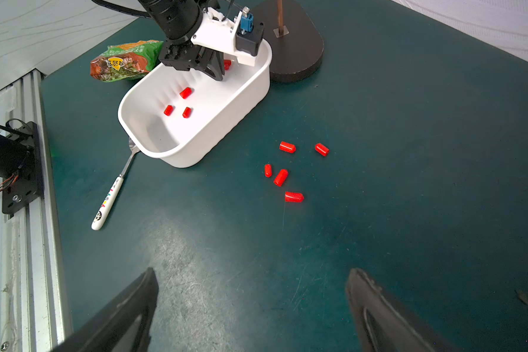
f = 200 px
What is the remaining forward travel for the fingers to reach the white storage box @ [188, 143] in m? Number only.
0.202
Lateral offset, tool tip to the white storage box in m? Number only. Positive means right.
-0.086
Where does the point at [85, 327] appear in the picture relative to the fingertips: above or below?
below
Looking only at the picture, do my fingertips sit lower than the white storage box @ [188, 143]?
yes
